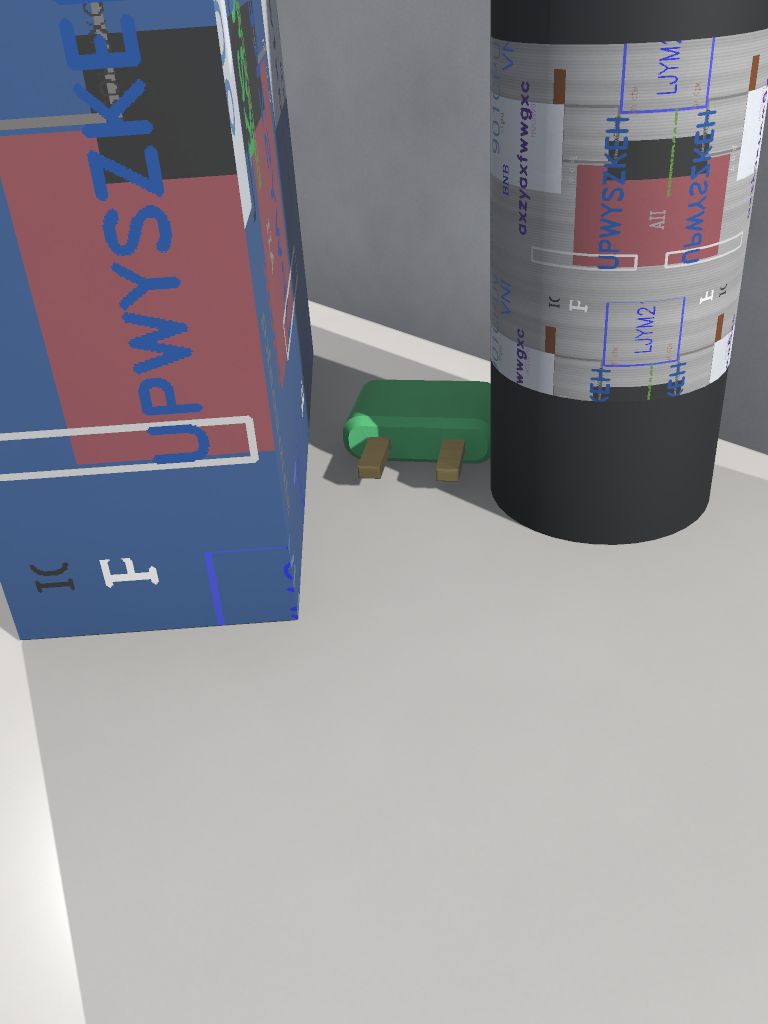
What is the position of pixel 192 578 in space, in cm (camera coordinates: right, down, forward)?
(-4.3, 1.5, 21.2)

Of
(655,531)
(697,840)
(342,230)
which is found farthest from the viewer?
(342,230)

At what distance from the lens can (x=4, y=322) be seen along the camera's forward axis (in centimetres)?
17.9

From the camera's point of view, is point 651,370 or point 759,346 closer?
point 651,370

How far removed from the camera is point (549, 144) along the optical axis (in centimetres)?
19.5

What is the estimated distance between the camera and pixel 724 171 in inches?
7.66

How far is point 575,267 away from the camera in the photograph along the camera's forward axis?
0.204 meters

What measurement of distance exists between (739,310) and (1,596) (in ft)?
0.693

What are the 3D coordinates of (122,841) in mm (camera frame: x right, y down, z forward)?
(-47, 59, 169)

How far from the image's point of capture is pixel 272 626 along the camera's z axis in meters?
0.219

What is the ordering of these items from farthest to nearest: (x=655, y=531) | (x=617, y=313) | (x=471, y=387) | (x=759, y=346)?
(x=471, y=387) > (x=759, y=346) > (x=655, y=531) > (x=617, y=313)

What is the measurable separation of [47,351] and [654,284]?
0.127 m

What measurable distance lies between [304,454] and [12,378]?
10.4cm

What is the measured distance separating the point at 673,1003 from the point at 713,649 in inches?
3.26

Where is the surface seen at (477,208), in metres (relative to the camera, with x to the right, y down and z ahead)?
(0.032, -0.103, 0.318)

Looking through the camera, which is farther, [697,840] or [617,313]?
[617,313]

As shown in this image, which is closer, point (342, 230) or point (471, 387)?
point (471, 387)

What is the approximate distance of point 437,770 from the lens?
0.586ft

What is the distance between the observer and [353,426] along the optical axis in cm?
27.7

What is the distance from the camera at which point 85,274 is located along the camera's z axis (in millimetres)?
174

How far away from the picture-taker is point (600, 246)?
0.656 feet

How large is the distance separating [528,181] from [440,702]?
0.113 m

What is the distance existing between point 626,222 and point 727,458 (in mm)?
101
